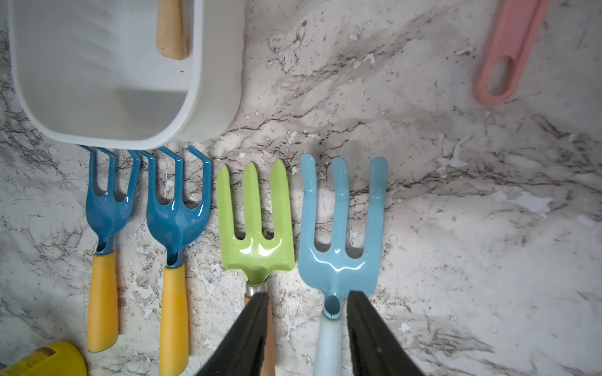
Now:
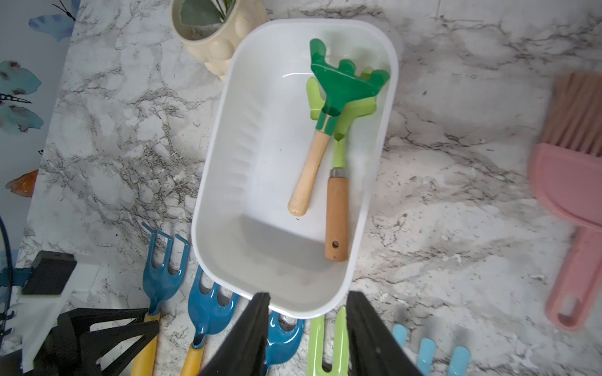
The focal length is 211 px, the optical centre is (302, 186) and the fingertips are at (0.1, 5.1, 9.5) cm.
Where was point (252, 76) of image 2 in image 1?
out of view
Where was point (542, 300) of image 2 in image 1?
[470, 78]
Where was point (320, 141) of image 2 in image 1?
out of view
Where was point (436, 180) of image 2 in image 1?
out of view
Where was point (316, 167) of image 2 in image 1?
out of view
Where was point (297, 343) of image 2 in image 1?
[206, 218]
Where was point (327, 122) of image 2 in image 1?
out of view
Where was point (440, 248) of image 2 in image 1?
[350, 52]
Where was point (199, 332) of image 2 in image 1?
[105, 238]
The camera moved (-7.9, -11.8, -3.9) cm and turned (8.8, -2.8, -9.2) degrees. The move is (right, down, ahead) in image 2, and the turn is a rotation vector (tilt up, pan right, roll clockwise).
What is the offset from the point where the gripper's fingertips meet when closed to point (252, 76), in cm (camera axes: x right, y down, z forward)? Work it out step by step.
Match in image 1: out of view, so can't triangulate
Estimated depth ≈ 24.1 cm
Right of the camera ≈ -5.7 cm
Down from the camera ≈ -11.8 cm
Offset = (right, down, depth) - fingertips = (-5.7, -11.8, 24.1) - (0.1, 5.1, 9.5) = (-5.8, -16.9, 14.6) cm
Between the fingers? no
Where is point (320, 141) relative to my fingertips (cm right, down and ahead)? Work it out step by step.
Match in image 1: out of view, so can't triangulate
Estimated depth ≈ 21.5 cm
Right of the camera ≈ 1.9 cm
Down from the camera ≈ -4.3 cm
Offset = (right, down, depth) - fingertips = (1.9, -4.3, 21.5) - (0.1, 5.1, 9.5) = (1.8, -9.4, 12.0) cm
Between the fingers? no
